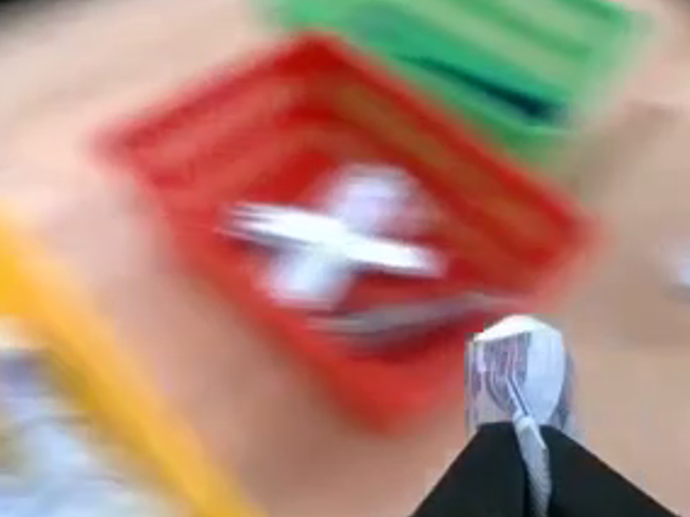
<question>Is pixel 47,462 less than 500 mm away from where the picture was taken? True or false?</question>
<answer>true</answer>
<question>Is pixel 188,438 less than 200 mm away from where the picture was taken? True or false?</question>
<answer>false</answer>
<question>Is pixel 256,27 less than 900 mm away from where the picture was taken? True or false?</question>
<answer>true</answer>
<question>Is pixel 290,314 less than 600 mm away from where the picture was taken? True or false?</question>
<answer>true</answer>
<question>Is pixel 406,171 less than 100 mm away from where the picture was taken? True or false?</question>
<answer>false</answer>
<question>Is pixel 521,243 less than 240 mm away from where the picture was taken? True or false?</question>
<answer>false</answer>
